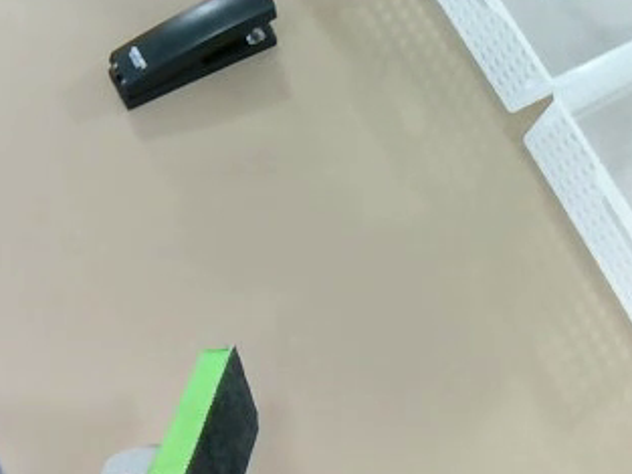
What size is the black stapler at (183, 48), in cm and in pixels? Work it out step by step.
True size ~ 11.6 cm
Edges: (114, 80), (274, 7)
Apparent size = sqrt((274 - 114)**2 + (80 - 7)**2) = 176 px
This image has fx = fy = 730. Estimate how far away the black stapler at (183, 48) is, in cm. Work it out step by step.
Distance = focal length * true size / apparent size = 730 * 11.6 / 176 = 48.1 cm
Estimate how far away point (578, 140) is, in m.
0.488
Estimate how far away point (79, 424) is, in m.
0.392
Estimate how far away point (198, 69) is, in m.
0.492
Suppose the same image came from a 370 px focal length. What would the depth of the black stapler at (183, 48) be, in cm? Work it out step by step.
Distance = focal length * true size / apparent size = 370 * 11.6 / 176 = 24.4 cm
